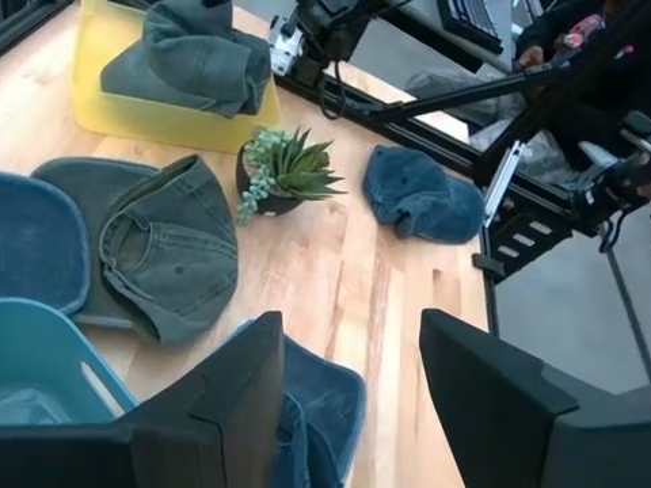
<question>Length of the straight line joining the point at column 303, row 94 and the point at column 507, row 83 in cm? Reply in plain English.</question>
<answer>Best guess: 32.6 centimetres.</answer>
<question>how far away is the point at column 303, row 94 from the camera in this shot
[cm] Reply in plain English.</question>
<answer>That's 74.9 centimetres.</answer>
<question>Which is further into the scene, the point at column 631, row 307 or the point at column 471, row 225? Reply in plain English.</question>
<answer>The point at column 631, row 307 sits farther back.</answer>
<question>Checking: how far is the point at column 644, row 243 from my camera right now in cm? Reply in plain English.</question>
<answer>Its depth is about 302.7 centimetres.</answer>
